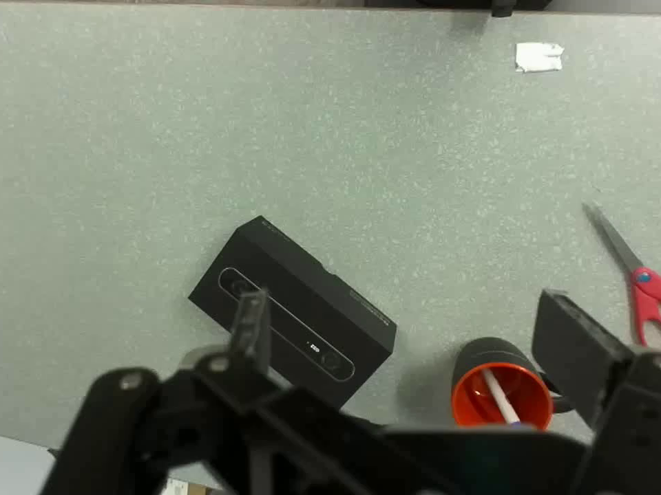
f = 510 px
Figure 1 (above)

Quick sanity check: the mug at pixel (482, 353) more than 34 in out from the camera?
No

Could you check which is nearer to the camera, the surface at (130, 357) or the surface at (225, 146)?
The surface at (225, 146) is nearer.

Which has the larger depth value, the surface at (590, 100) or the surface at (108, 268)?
The surface at (108, 268) is deeper.

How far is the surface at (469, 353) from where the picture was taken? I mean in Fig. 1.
It's about 21.0 in away.

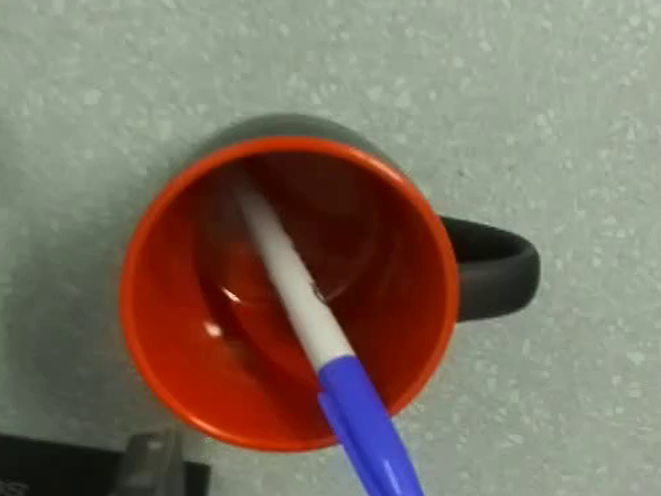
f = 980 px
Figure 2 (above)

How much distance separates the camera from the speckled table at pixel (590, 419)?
The camera is 14.6 in from the speckled table at pixel (590, 419).

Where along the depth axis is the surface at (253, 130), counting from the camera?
11.7 in.

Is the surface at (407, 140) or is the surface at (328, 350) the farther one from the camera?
Farther: the surface at (407, 140)

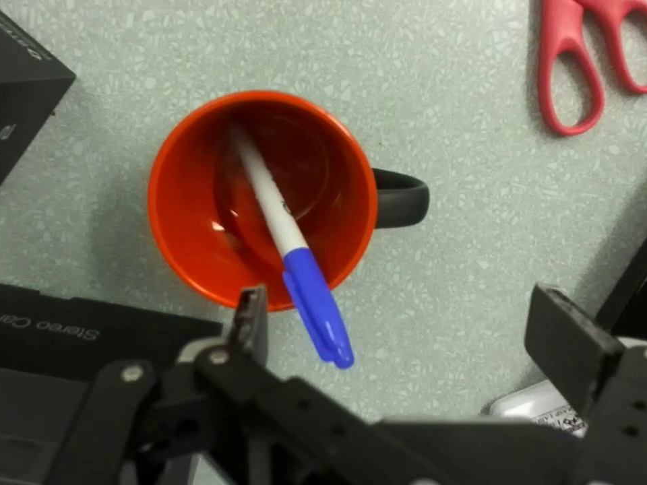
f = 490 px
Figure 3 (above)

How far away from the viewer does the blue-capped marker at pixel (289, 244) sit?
Depth: 7.7 in.

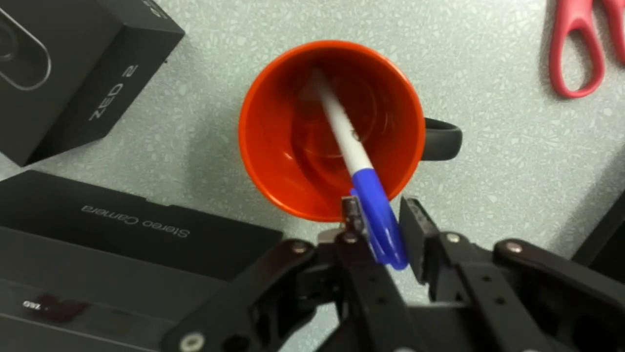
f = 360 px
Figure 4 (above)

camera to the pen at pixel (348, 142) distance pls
7.3 in, roughly.

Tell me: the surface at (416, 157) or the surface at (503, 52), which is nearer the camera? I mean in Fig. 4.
The surface at (416, 157) is closer to the camera.

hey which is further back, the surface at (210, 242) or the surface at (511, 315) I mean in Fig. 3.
The surface at (511, 315), by depth.

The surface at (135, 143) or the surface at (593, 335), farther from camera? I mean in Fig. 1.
That would be the surface at (135, 143).

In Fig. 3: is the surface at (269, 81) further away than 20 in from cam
No

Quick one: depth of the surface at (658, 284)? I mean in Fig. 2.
The surface at (658, 284) sits about 13.9 in away.

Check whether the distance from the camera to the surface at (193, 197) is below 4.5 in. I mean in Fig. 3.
No

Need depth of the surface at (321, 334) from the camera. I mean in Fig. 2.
About 10.5 in from the camera.

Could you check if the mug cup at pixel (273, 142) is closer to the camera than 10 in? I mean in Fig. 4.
Yes

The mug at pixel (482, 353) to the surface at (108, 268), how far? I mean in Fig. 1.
I get 18.4 in.

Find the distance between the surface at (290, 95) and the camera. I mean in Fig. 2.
12.9 in, roughly.

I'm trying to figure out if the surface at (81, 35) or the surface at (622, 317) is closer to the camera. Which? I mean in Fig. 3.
The surface at (81, 35), by the look of it.

